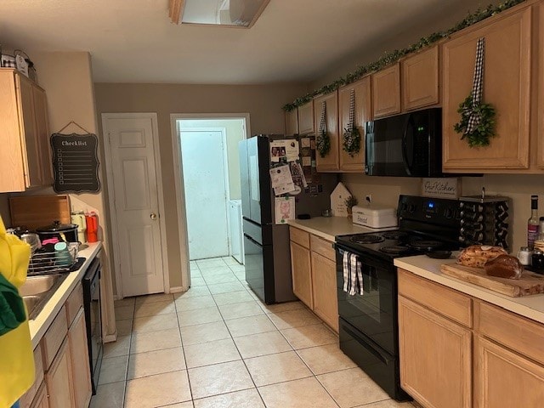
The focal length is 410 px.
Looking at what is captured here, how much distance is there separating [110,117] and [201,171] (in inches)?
82.3

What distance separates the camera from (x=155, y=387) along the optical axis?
2695mm

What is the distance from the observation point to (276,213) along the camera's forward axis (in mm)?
3951

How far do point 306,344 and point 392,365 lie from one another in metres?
0.94

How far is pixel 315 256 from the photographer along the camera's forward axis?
344 centimetres

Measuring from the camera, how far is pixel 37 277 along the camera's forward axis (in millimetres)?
2244

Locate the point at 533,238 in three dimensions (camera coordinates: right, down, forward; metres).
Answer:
(1.27, 0.17, 2.00)

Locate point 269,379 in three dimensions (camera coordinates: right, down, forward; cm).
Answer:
(-1, 117, 272)

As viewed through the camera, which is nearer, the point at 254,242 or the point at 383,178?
the point at 383,178

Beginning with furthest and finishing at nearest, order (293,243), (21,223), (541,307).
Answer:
1. (293,243)
2. (21,223)
3. (541,307)

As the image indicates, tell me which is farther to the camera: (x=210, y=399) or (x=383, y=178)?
(x=383, y=178)

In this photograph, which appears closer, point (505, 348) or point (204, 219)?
point (505, 348)

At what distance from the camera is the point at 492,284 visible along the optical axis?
167cm

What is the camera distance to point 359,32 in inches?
119

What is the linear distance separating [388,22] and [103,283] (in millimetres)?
2929

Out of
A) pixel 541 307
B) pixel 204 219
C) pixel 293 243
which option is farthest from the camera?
pixel 204 219

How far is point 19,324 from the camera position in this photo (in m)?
1.09

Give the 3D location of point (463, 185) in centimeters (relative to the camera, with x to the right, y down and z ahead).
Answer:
(121, -12, 259)

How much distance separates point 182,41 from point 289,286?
2.44 meters

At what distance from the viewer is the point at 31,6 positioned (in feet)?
7.40

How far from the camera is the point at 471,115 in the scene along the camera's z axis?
199 cm

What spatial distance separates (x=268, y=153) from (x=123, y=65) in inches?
58.5

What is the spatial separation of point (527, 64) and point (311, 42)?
1.78m
